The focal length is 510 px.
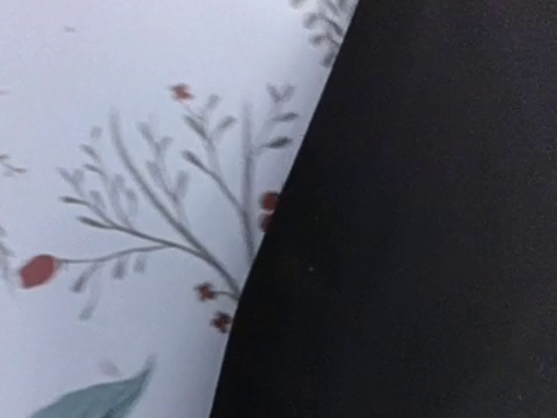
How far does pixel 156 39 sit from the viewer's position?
0.098 meters

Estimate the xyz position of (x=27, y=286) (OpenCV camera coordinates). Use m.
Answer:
(-0.047, 0.014, 0.087)

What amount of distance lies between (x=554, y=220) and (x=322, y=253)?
6.5 cm

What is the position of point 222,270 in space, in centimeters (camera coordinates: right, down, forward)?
(-1.1, 1.2, 9.8)

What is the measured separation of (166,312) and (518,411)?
3.48 inches

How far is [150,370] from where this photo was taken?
0.302 ft

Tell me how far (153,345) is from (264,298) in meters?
0.023

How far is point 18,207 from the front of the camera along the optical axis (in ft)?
0.288

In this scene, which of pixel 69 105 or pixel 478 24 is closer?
pixel 69 105

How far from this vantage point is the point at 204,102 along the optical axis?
0.328 ft

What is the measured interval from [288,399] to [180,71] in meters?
0.069

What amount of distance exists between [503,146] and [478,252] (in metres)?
0.027

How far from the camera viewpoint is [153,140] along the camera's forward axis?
0.096 metres

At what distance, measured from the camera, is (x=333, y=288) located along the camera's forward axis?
102 mm

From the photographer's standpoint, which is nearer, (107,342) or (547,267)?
(107,342)

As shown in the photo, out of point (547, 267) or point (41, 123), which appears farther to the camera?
point (547, 267)

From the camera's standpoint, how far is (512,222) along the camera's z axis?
0.376 ft

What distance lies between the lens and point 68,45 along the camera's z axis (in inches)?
3.66

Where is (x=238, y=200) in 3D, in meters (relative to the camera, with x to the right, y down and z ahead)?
(-0.008, -0.002, 0.100)

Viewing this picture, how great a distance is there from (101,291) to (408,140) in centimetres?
7.1

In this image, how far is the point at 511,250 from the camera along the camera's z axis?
114 millimetres
